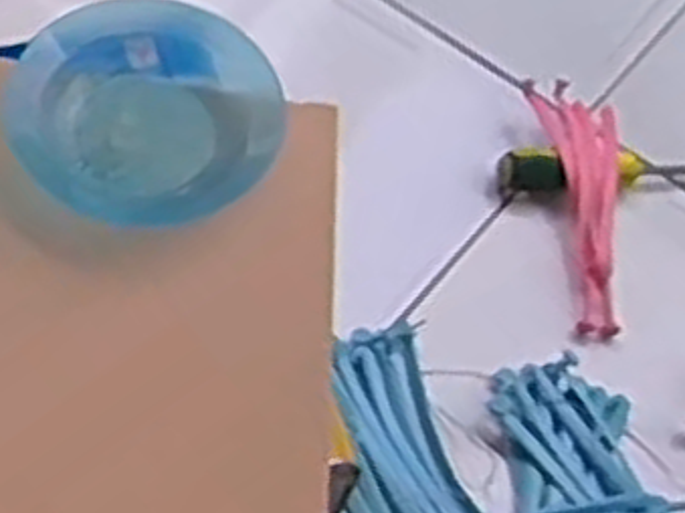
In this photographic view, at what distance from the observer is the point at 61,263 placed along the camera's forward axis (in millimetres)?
618

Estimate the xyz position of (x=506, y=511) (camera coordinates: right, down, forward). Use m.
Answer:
(0.093, 0.150, 0.836)

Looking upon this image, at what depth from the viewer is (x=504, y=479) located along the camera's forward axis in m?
0.846

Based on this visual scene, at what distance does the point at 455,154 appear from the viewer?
3.413 feet

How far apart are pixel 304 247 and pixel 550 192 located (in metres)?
0.372

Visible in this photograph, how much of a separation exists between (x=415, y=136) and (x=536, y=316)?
0.174 meters

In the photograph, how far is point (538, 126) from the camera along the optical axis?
0.989m

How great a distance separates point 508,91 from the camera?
994 millimetres

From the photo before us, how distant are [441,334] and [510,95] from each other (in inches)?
6.68

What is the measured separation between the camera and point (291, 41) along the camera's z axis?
1078 mm

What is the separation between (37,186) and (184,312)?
87mm

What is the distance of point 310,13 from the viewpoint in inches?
41.51

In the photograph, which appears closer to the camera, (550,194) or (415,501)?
(415,501)

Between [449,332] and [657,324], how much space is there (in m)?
0.142

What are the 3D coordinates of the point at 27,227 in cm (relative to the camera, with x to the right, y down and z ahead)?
(-14.1, -1.4, 61.4)

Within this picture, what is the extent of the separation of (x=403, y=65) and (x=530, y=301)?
199 millimetres

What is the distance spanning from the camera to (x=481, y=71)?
3.307 ft

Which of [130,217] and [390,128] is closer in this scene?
[130,217]

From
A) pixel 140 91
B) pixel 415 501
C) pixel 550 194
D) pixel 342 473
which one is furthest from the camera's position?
pixel 550 194

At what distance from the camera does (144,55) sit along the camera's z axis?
0.692 metres

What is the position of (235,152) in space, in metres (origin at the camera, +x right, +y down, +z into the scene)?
(-0.049, -0.048, 0.640)

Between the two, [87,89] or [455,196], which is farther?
[455,196]

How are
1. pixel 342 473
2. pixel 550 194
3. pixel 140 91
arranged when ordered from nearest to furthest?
pixel 342 473, pixel 140 91, pixel 550 194
